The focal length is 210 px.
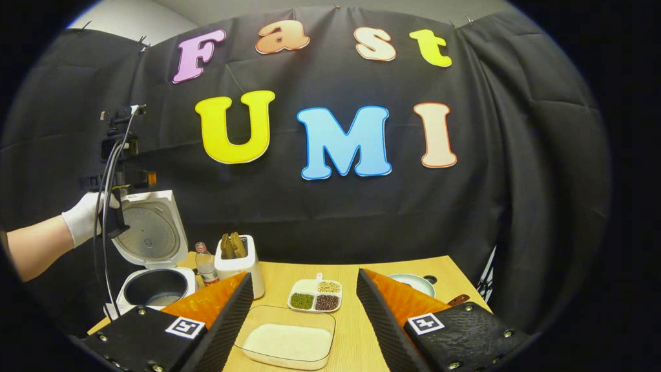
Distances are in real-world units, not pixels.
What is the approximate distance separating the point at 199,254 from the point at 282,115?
23.71 inches

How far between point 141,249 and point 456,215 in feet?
3.75

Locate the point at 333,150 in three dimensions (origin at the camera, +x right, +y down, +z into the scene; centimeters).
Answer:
(1.4, -14.7, 75.2)

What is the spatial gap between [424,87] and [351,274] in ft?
2.91

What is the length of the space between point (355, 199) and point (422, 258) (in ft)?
1.47

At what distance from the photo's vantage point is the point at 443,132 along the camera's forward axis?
0.76 meters

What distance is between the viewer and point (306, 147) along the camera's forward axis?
0.74 metres

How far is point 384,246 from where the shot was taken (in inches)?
31.84

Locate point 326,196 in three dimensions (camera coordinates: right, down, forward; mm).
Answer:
(-14, 46, 772)

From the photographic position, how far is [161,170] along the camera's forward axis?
69.3cm

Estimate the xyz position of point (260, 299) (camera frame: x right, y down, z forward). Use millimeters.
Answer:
(-197, 389, 514)

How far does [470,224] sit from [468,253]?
170 millimetres

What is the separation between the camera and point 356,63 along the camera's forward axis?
2.329 feet

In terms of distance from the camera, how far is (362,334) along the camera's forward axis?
0.39 meters

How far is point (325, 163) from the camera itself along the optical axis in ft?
2.48

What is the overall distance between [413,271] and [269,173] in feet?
2.20

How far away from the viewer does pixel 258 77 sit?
0.68m

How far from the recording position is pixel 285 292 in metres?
0.56
